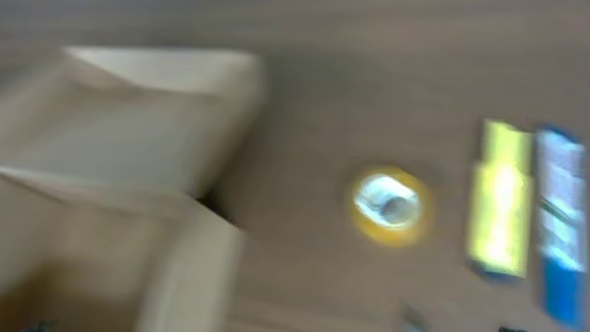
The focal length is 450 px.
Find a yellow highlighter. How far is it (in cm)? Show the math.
Position in the image: (501, 195)
Opposite edges: (474, 196), (529, 201)
Apparent size = sqrt((529 - 474)^2 + (201 - 196)^2) = 55 px
Real size: about 4.0 cm
Distance from the camera = focal length * real size / apparent size = 450 * 4.0 / 55 = 32.7 cm
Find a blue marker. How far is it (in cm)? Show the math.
Position in the image: (560, 149)
Opposite edges: (559, 129), (566, 325)
Apparent size = sqrt((566 - 559)^2 + (325 - 129)^2) = 196 px
Real size: about 14.5 cm
Distance from the camera = focal length * real size / apparent size = 450 * 14.5 / 196 = 33.3 cm
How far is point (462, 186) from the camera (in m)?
0.356
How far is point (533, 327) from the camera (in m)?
0.313
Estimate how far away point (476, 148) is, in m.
0.362
